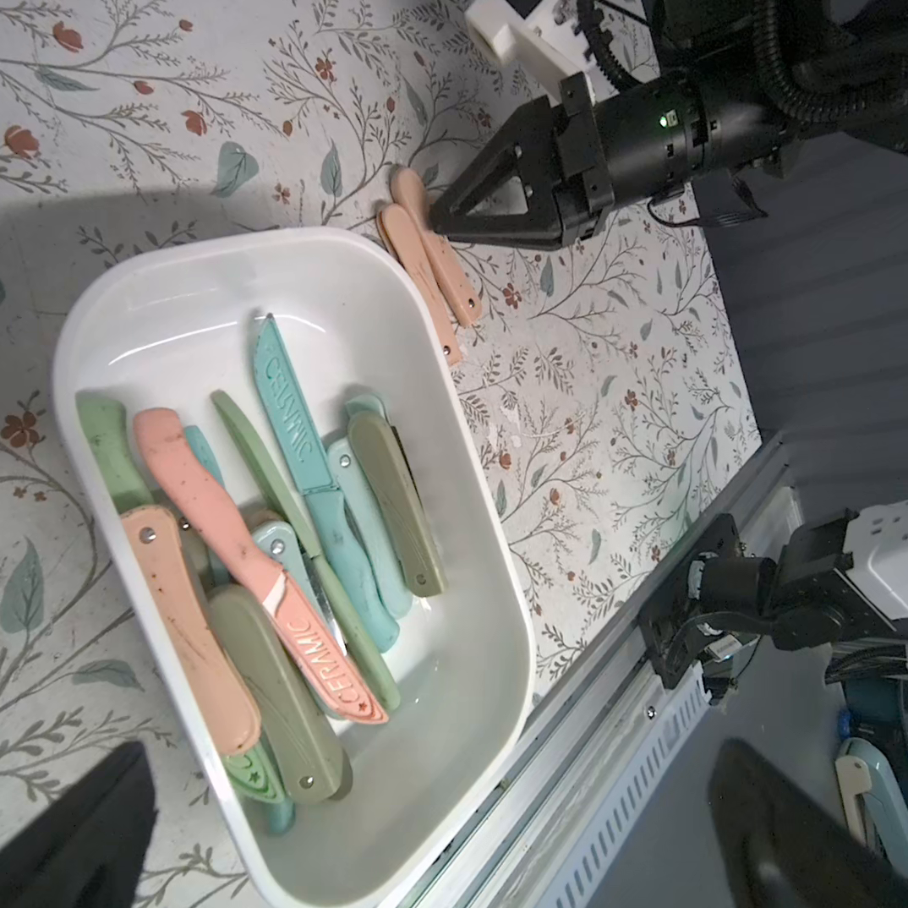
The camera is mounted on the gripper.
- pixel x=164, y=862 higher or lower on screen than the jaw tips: lower
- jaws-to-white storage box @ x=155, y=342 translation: 12 centimeters to the left / 1 centimeter up / 18 centimeters forward
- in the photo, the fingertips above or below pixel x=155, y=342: below
